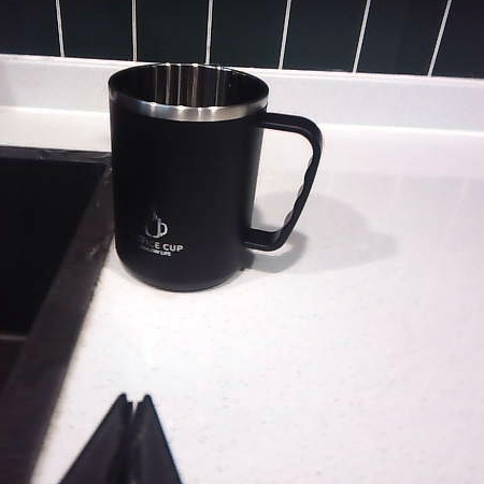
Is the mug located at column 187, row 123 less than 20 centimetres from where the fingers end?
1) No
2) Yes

2

